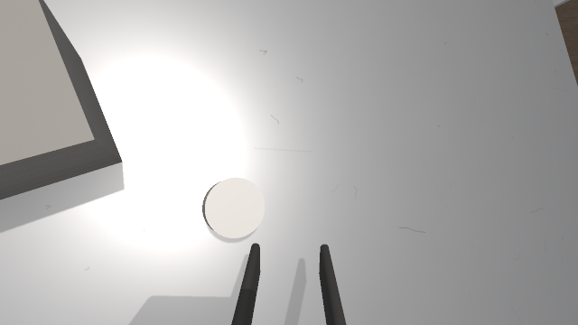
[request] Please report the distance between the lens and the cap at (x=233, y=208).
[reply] 16.1cm, roughly.
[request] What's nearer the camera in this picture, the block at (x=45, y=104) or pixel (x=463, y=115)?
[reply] The block at (x=45, y=104) is nearer.
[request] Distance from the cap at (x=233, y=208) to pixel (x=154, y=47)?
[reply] Around 10.9cm.
